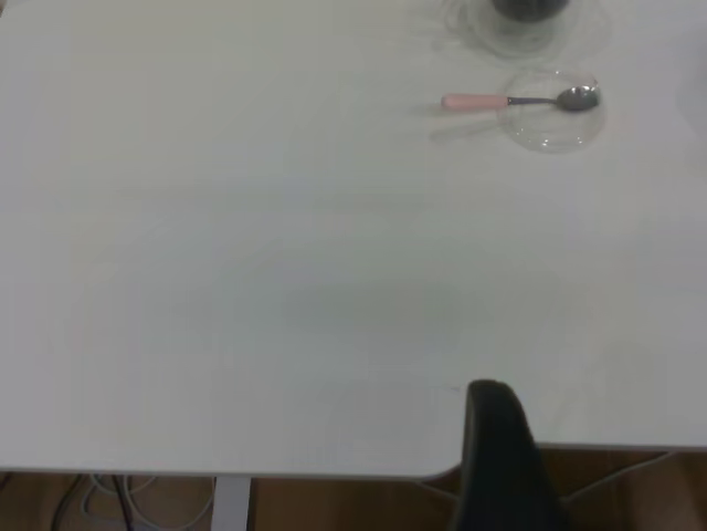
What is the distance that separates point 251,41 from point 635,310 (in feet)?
1.306

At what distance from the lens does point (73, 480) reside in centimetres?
134.2

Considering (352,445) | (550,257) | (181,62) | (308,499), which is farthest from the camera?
(308,499)

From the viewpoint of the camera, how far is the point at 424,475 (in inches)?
17.60

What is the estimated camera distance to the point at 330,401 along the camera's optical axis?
0.468 meters

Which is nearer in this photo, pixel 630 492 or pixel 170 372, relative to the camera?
pixel 170 372

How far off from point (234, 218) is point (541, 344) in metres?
0.252

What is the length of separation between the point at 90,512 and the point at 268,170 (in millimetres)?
1033

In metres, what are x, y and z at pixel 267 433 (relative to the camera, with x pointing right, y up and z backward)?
(-0.063, -0.108, -0.458)

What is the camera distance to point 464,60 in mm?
602

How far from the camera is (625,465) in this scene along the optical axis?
133.1 centimetres

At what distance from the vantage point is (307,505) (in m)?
1.282

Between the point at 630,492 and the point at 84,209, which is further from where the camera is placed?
the point at 630,492

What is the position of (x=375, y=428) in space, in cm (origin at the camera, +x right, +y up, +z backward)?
(1.0, -10.5, -45.9)

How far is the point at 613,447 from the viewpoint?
1.487ft

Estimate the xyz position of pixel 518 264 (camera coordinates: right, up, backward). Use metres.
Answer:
(0.119, 0.006, -0.513)

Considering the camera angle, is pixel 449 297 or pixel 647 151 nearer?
pixel 449 297

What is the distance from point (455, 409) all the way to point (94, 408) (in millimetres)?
247

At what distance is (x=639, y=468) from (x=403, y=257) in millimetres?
1034

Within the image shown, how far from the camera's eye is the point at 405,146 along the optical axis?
1.844ft

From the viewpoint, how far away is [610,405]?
46.5 cm

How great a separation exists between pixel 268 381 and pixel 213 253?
0.367 feet

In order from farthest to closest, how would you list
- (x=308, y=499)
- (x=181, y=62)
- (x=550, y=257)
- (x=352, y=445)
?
(x=308, y=499)
(x=181, y=62)
(x=550, y=257)
(x=352, y=445)
